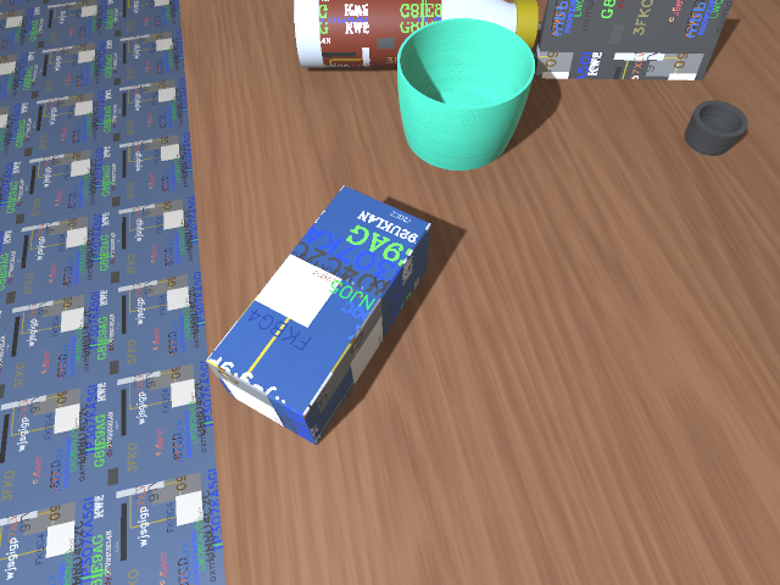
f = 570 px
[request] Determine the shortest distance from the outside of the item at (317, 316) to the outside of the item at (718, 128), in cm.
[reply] 18.6 cm.
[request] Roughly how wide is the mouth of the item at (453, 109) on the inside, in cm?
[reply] 7.3 cm.
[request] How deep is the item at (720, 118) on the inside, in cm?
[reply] 1.4 cm.
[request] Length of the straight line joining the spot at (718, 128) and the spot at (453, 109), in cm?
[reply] 18.0 cm.
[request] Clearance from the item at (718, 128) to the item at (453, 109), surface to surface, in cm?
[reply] 10.3 cm.
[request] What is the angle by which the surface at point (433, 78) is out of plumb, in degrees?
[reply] 8 deg.
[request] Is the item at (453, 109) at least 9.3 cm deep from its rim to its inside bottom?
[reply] No.
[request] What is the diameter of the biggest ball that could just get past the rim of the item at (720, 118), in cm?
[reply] 2.5 cm.
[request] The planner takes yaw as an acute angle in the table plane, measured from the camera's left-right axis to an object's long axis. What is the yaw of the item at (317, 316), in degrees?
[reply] 61 deg.
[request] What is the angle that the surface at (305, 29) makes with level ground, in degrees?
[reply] 59 deg.
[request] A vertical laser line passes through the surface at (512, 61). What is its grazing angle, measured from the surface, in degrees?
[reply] 3 deg.
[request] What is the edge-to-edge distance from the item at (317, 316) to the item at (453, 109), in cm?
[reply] 6.3 cm.
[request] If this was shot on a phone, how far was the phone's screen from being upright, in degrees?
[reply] 60 deg.
